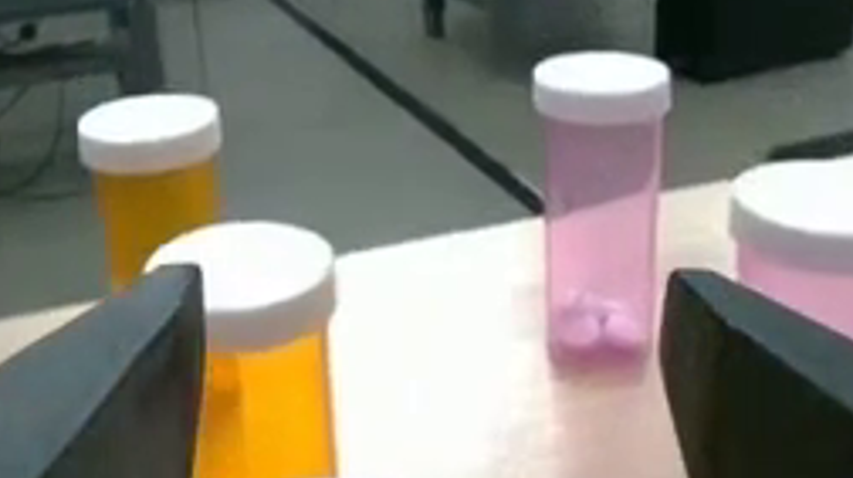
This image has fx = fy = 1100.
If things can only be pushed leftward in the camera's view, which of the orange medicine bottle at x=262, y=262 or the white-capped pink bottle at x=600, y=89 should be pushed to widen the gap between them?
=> the orange medicine bottle
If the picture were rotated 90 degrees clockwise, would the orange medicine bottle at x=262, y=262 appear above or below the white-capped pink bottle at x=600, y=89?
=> above
